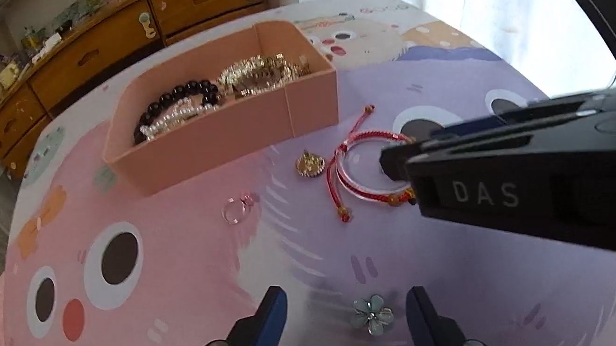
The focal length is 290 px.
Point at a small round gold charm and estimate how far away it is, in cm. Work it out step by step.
Location: (309, 165)
Edge pixels: (296, 160), (323, 171)
Span in the image = √((323 − 296)² + (171 − 160)²) = 29 px
Actual span ≈ 2.0 cm
Distance from the camera = focal length × actual span ÷ span in the image = 290 × 2.0 ÷ 29 = 20.0 cm
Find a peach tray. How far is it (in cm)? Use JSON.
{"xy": [244, 126], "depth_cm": 17.9}
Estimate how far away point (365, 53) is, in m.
0.272
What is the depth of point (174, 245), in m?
0.163
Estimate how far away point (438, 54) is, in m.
0.277
